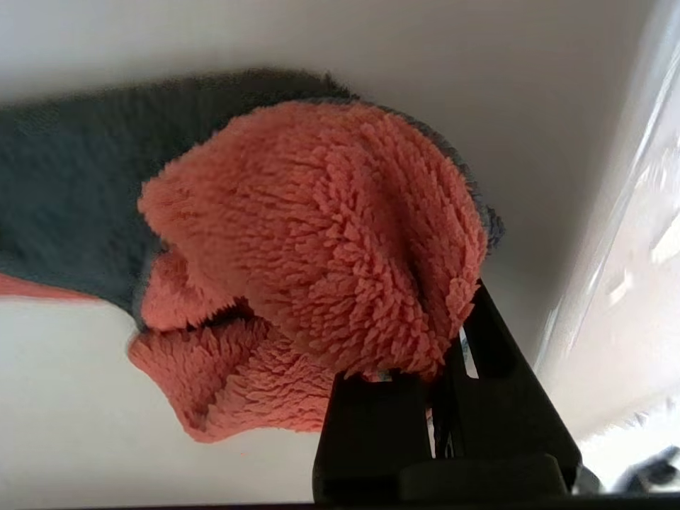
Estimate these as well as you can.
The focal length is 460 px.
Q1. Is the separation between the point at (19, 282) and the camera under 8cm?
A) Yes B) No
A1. B)

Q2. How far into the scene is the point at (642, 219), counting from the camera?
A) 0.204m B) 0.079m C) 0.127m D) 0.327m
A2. A)

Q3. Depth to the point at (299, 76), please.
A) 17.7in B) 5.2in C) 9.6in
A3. B)

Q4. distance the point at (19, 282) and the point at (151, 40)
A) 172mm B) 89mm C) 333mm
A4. B)

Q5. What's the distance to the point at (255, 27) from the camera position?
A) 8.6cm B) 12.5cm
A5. B)

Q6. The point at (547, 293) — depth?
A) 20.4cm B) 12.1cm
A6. A)

